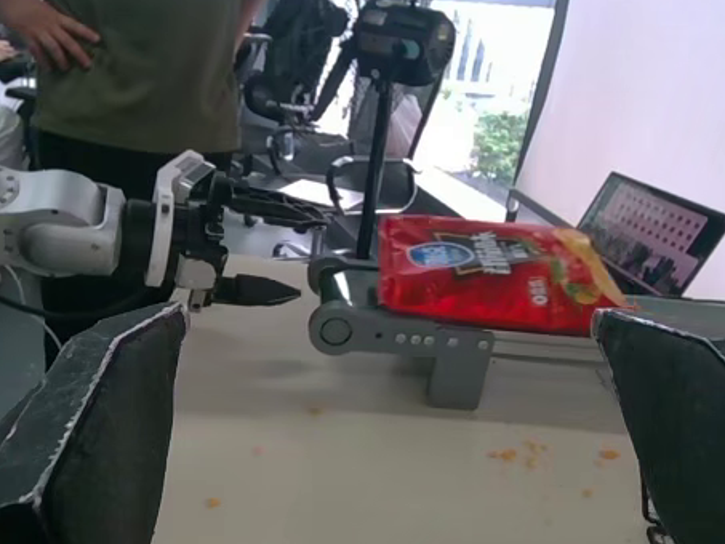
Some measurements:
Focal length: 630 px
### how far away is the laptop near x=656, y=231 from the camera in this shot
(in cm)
98.8cm

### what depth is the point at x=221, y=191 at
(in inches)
17.2in

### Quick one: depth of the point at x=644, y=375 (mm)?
92mm

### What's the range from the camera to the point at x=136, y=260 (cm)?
39.8cm

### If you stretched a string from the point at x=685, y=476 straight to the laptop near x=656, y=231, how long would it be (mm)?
1002mm

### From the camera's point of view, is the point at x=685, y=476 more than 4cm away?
yes

